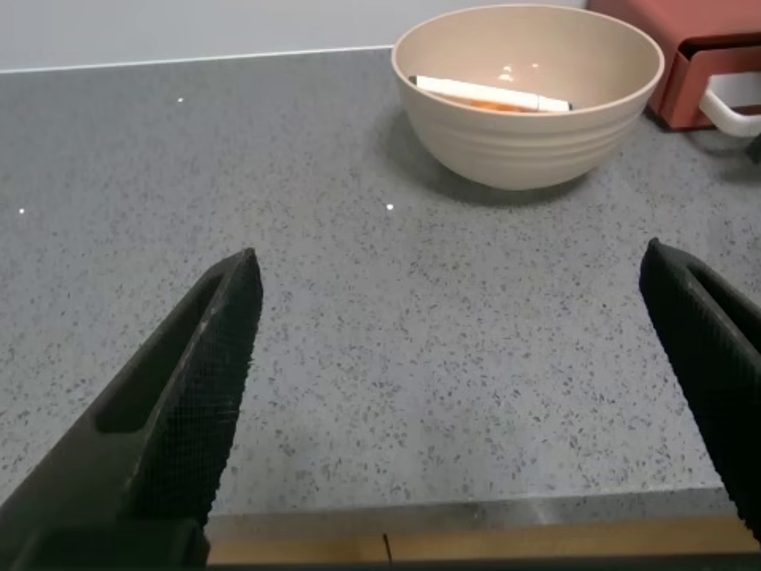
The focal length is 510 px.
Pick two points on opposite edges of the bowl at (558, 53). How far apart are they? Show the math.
Actual size ≈ 16.5 cm
Edge pixels: (401, 97), (649, 97)
Size in the image = 649 - 401 = 248 px
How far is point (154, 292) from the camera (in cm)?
35.6
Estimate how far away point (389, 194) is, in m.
0.422
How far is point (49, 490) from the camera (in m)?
0.064
